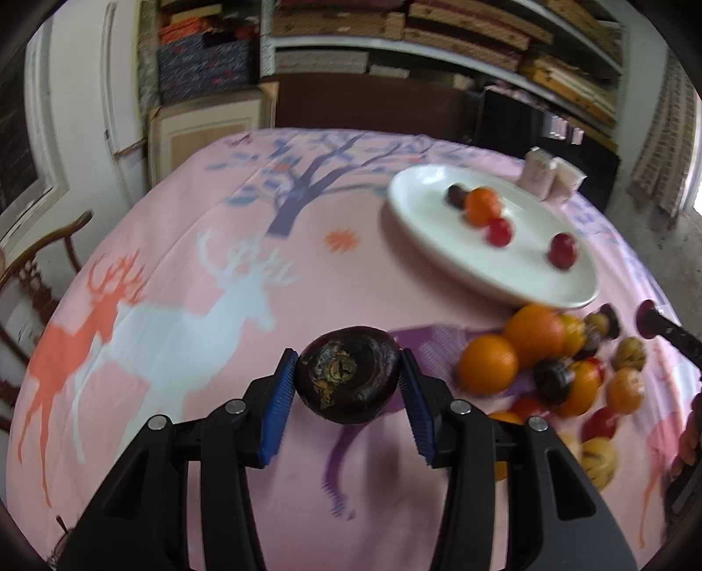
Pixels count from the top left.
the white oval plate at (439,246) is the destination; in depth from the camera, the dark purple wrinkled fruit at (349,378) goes farther
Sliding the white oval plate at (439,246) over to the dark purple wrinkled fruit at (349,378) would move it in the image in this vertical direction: down.
